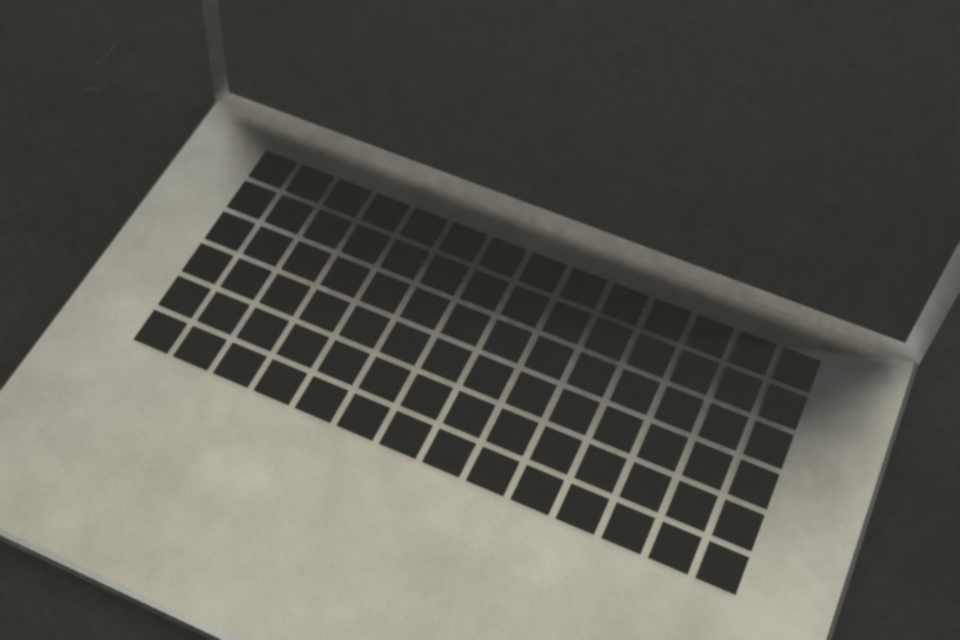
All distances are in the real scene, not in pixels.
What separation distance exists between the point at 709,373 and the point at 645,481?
5.7 cm

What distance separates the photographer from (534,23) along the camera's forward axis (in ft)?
1.62

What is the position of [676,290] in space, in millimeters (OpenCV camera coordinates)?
(84, -13, 557)

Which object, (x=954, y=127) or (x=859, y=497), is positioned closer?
(x=954, y=127)

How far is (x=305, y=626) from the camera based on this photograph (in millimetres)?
476

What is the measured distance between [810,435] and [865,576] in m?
0.06

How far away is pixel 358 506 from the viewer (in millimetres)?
501

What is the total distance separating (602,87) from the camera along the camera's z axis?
50.4 cm

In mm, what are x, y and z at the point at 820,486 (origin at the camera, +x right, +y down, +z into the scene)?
(134, 65, 509)

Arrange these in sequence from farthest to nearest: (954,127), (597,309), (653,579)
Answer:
(597,309)
(653,579)
(954,127)

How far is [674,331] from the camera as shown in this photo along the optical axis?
545mm

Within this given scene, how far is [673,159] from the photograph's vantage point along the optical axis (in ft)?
1.69

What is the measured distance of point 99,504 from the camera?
0.50 m

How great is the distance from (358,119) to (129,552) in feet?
0.70

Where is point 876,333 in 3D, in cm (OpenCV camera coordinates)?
(16.4, 0.6, 53.8)

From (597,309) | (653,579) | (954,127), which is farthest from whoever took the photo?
(597,309)

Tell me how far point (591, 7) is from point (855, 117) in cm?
10.3

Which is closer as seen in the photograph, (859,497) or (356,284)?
(859,497)

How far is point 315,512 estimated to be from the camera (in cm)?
50.0

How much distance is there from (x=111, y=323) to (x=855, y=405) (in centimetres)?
30.9

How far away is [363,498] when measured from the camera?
0.50 metres
